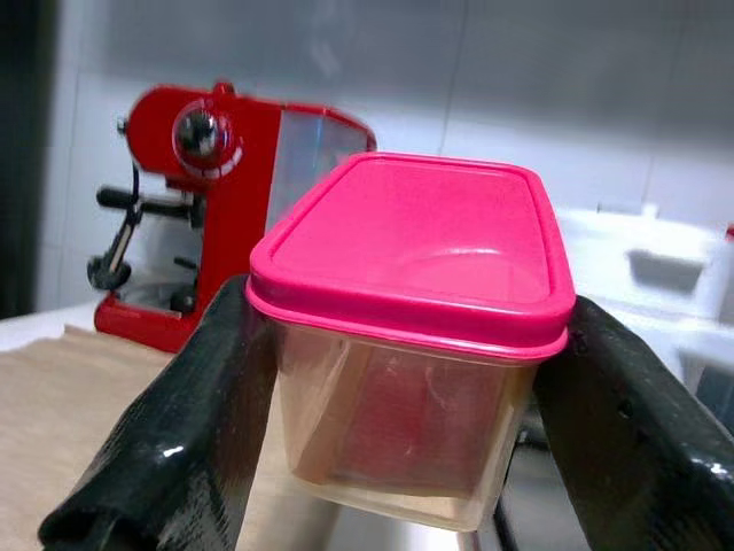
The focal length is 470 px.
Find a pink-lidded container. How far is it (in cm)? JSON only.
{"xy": [414, 286], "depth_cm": 8.1}
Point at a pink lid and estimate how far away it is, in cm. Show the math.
Location: (408, 249)
Endpoints: (272, 229), (567, 270)
Apparent span = √((567 − 272)² + (270 − 229)²) = 298 px
Actual span ≈ 6.1 cm
Depth = focal length × actual span ÷ apparent span = 470 × 6.1 ÷ 298 = 9.6 cm
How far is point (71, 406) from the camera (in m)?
0.346
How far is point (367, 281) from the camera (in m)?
0.082
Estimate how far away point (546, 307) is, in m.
0.075
